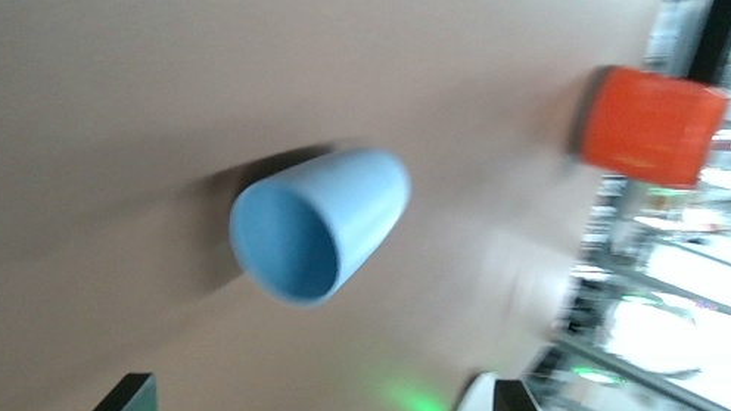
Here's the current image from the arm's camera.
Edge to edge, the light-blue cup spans 72mm.
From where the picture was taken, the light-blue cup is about 364mm away.
